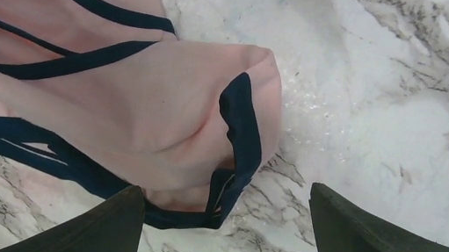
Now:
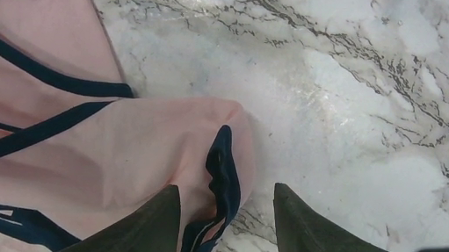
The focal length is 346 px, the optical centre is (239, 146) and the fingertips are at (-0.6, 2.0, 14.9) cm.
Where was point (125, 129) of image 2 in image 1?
[163, 69]
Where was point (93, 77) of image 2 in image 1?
[135, 8]
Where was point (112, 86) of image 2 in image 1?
[150, 18]
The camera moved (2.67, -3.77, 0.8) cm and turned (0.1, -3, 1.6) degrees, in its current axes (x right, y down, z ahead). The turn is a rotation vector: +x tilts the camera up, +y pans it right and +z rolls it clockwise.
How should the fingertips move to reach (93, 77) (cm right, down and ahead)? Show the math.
Same point in image 1: (135, 8)
Lens distortion: small
With the camera's turn undone = (135, 8) rotated by (-0.1, 3, -1.6) degrees = (151, 13)
Disparity in y = 13 − 77 = -64 px
Pixels from centre = 13 − 146 = -133 px
Depth = (focal length × move down − pixels from centre × move ahead) ÷ disparity = (346 × (-3.77) − (-133) × 0.8) ÷ (-64) = (-1304.42 − (-106.4)) ÷ (-64) = -1198.02 ÷ (-64) = 18.7 cm
Right of the camera = (x − centre x) × depth ÷ focal length = (93 − 239) × 18.7 ÷ 346 = -7.9 cm
Down from the camera = (y − centre y) × depth ÷ focal length = (77 − 146) × 18.7 ÷ 346 = -3.7 cm
From the fingertips = (right, down, depth) − fingertips = (-7.9, -3.7, 18.7) − (-0.6, 2.0, 14.9) = (-7.3, -5.7, 3.8) cm
Would the fingertips close on that exact spot? no
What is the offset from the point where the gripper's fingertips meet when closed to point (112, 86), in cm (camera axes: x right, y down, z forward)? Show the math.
Same point in image 1: (150, 18)
Lens distortion: small
With the camera's turn undone = (150, 18) rotated by (-0.1, 3, -1.6) degrees = (166, 22)
Disparity in y = 22 − 86 = -64 px
Pixels from centre = 22 − 146 = -124 px
Depth = (focal length × move down − pixels from centre × move ahead) ÷ disparity = (346 × (-3.77) − (-124) × 0.8) ÷ (-64) = (-1304.42 − (-99.2)) ÷ (-64) = -1205.22 ÷ (-64) = 18.8 cm
Right of the camera = (x − centre x) × depth ÷ focal length = (112 − 239) × 18.8 ÷ 346 = -6.9 cm
Down from the camera = (y − centre y) × depth ÷ focal length = (86 − 146) × 18.8 ÷ 346 = -3.3 cm
From the fingertips = (right, down, depth) − fingertips = (-6.9, -3.3, 18.8) − (-0.6, 2.0, 14.9) = (-6.3, -5.3, 3.9) cm
Would the fingertips close on that exact spot? no
